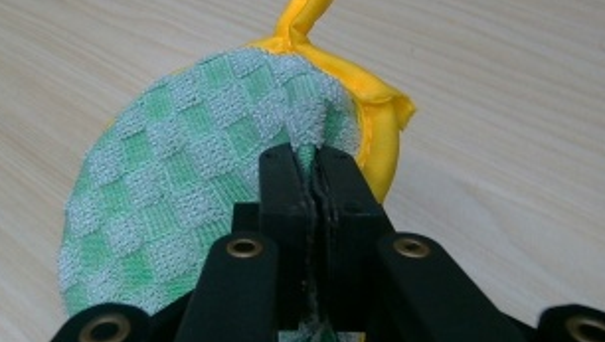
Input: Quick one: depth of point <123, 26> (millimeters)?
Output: 281 millimeters.
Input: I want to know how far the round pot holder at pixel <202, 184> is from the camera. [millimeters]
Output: 128 millimeters.
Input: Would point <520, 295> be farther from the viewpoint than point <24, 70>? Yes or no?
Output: No.
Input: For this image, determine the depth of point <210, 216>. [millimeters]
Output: 121 millimeters.
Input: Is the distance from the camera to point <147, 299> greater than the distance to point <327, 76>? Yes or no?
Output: No.
